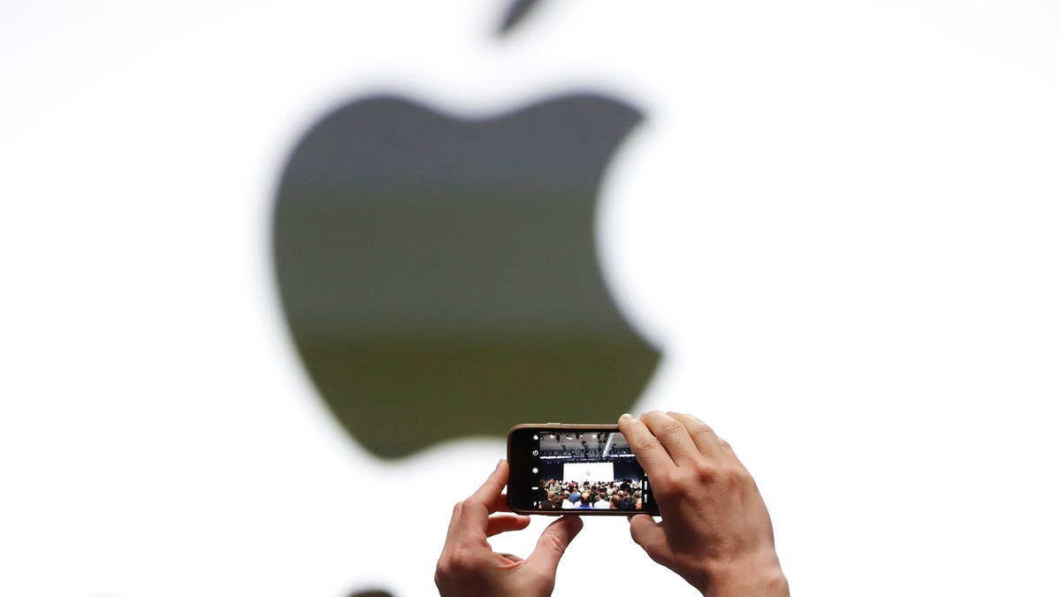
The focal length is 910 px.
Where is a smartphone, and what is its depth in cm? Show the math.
Pixel: (575, 471)
Edges: (508, 459), (651, 486)
Span in the image = √((651 − 508)² + (486 − 459)²) = 146 px
Real span ≈ 12.5 cm
Distance = focal length × real span / span in the image = 910 × 12.5 / 146 = 77.9 cm
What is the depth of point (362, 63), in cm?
96.5
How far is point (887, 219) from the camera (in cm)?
94.3
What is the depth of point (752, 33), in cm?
95.9
